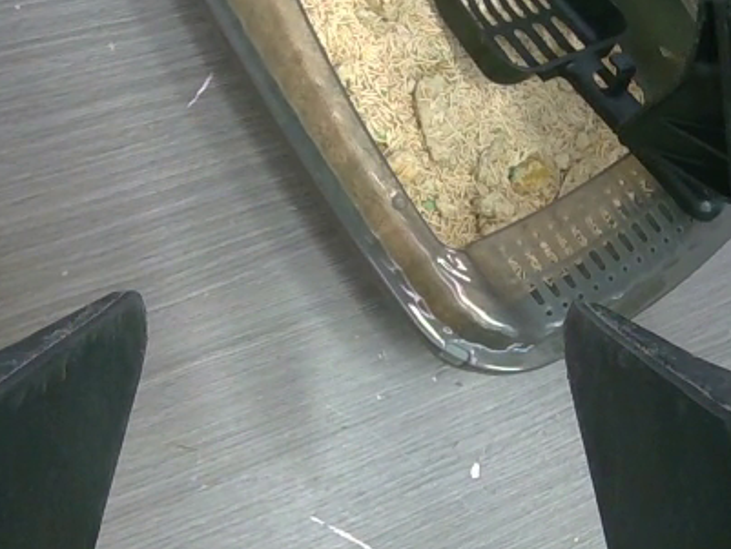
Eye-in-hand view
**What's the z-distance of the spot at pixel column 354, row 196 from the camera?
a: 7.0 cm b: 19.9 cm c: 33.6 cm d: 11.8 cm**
c

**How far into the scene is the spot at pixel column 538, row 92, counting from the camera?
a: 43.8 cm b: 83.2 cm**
a

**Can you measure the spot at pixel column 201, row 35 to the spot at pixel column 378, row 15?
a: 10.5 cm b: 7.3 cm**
a

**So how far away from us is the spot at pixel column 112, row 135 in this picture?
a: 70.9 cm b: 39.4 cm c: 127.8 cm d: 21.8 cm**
b

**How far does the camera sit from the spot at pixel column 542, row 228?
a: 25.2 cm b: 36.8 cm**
b

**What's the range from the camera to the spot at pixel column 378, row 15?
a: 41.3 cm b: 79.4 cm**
a

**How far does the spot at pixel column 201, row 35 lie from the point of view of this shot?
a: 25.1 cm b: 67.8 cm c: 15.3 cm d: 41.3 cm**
d

